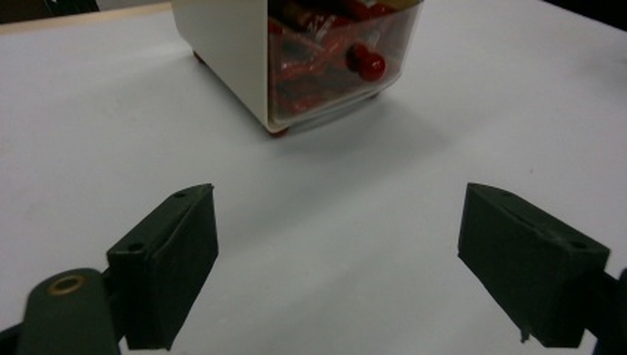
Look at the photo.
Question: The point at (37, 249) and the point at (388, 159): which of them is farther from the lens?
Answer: The point at (388, 159).

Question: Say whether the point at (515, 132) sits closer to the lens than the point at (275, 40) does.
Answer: No.

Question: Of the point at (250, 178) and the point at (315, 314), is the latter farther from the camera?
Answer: No.

